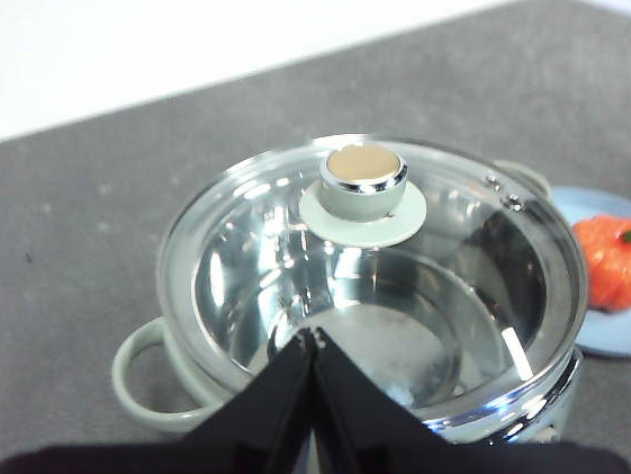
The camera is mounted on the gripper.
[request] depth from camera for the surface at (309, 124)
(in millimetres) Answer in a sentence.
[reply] The surface at (309, 124) has a depth from the camera of 682 millimetres.
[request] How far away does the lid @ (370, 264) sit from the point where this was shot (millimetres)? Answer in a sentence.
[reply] The photo places the lid @ (370, 264) at a depth of 410 millimetres.
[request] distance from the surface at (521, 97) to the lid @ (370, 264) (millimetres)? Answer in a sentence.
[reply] Measured in 3D, the distance from the surface at (521, 97) to the lid @ (370, 264) is 432 millimetres.
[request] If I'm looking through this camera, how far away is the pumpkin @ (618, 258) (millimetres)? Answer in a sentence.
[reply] Looking through the camera, the pumpkin @ (618, 258) is about 394 millimetres away.
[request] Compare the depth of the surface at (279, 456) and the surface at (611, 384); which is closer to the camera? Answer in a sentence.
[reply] Looking at the surface at (279, 456) and the surface at (611, 384), what sits nearer the lens is the surface at (279, 456).
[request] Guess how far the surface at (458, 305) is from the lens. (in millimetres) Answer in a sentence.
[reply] From the lens, the surface at (458, 305) is about 383 millimetres away.
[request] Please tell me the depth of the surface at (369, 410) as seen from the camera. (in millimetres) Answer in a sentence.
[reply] The estimated depth of the surface at (369, 410) from the camera is 87 millimetres.
